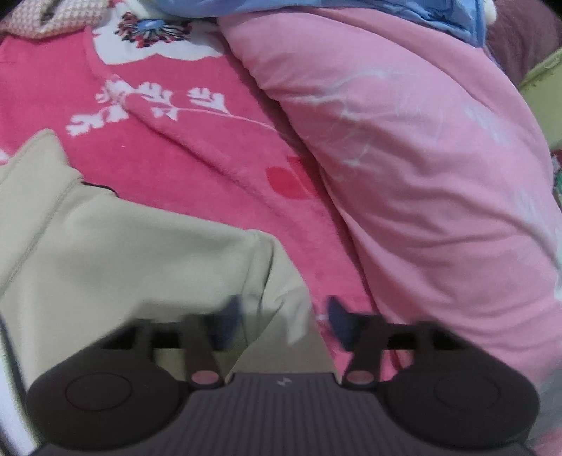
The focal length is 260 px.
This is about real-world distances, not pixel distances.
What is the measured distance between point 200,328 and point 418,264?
0.146 m

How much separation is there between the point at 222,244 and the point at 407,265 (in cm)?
12.5

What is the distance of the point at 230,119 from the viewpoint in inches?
8.28

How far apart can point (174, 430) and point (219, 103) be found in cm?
24.1

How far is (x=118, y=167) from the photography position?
6.14 inches

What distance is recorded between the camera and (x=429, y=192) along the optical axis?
14.1 cm

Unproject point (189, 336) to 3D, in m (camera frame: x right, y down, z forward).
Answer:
(-0.032, 0.033, 0.080)

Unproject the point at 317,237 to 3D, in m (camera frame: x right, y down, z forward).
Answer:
(0.027, 0.000, 0.209)

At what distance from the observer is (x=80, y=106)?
0.153 meters

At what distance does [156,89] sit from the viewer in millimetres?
187

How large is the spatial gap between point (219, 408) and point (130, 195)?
154 millimetres

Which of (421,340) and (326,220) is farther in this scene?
(326,220)

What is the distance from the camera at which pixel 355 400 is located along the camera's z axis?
0.050 metres

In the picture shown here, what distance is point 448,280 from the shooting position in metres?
0.152

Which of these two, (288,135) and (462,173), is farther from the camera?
(288,135)

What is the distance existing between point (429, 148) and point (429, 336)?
0.110 metres

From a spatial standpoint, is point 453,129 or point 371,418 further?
point 453,129

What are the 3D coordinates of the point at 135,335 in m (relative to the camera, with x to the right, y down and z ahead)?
(-0.054, 0.035, 0.078)

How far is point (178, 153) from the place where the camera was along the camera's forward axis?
0.180 m

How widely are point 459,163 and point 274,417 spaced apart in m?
0.159

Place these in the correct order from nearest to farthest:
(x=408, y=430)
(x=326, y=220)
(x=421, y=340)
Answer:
(x=408, y=430) → (x=421, y=340) → (x=326, y=220)

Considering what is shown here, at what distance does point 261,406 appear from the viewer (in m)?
0.049

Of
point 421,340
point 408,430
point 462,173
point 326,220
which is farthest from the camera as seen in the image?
point 326,220
